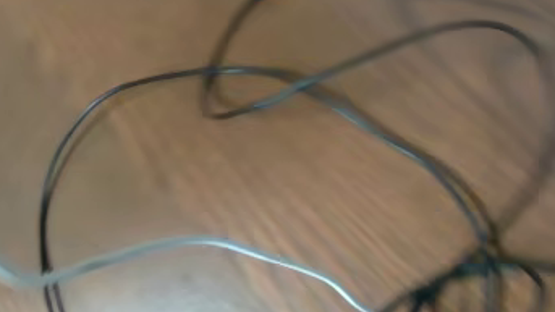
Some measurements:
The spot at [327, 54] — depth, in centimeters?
about 43.4 centimeters
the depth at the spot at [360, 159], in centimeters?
about 40.0 centimeters
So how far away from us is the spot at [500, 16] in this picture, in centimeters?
about 40.8 centimeters
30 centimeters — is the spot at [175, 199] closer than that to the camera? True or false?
false
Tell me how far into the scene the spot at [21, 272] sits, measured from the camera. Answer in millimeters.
about 441 millimeters
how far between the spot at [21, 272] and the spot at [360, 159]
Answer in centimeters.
about 30.7 centimeters
